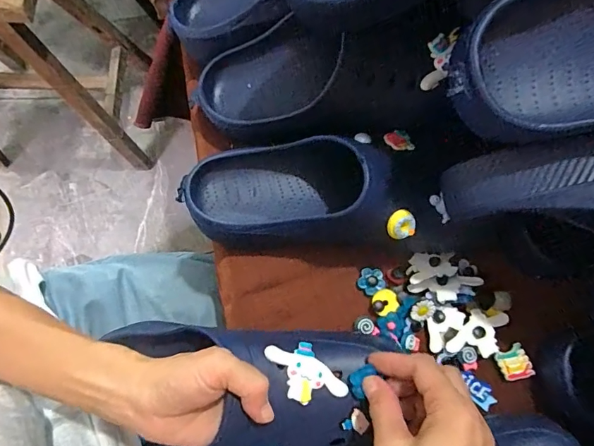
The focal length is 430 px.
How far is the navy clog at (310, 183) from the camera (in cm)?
38.1
